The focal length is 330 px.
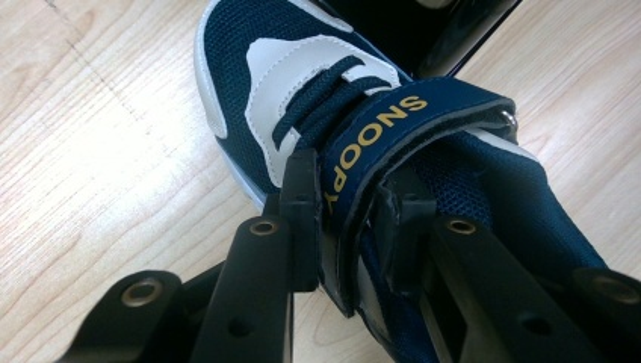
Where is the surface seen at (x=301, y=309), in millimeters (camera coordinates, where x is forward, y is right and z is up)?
(178, -10, -69)

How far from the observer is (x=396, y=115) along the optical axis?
0.309 feet

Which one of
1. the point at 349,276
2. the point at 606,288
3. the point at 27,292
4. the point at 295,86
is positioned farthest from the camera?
the point at 27,292

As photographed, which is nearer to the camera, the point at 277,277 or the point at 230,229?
the point at 277,277

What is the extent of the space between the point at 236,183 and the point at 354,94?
0.09 metres

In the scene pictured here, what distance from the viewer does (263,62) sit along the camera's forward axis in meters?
0.15

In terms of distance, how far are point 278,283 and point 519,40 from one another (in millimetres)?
207

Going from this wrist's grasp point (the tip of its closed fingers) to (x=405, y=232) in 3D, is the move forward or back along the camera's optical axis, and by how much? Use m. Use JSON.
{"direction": "back", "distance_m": 0.030}

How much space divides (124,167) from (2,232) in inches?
2.93

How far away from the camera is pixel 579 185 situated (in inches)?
7.32

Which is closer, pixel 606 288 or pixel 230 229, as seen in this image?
pixel 606 288

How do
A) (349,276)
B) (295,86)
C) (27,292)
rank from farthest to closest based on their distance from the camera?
1. (27,292)
2. (295,86)
3. (349,276)

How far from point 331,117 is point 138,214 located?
12.4cm

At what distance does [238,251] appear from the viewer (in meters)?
0.07

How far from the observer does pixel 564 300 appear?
0.210 ft

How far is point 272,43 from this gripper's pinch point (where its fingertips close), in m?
0.08

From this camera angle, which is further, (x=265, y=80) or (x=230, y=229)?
(x=230, y=229)

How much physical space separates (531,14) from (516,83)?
0.04 meters

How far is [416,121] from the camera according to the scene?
0.09 meters

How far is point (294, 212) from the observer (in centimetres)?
8.2

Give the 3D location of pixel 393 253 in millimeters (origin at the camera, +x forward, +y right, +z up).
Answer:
(84, 19, -18)

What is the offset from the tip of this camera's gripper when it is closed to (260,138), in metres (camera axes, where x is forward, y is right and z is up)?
(0.034, -0.036, 0.021)

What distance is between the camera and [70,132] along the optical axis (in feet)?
0.60

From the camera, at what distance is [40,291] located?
6.95 inches

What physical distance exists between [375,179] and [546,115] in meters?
0.16

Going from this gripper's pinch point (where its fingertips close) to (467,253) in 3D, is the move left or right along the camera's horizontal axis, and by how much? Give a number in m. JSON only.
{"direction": "right", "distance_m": 0.021}

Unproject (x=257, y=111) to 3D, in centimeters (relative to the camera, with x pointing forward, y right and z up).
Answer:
(14.5, -2.8, 3.1)
